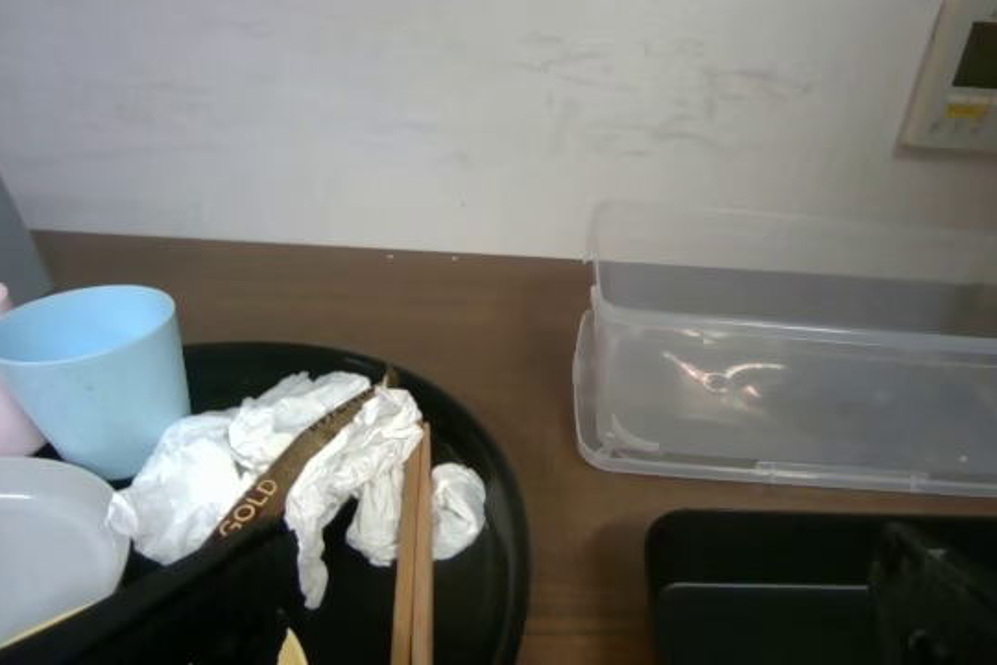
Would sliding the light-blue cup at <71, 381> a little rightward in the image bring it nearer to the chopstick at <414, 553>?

Yes.

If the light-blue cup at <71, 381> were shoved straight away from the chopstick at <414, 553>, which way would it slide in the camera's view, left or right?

Left.

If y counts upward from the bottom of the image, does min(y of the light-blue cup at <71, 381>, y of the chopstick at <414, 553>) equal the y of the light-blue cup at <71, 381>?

No.

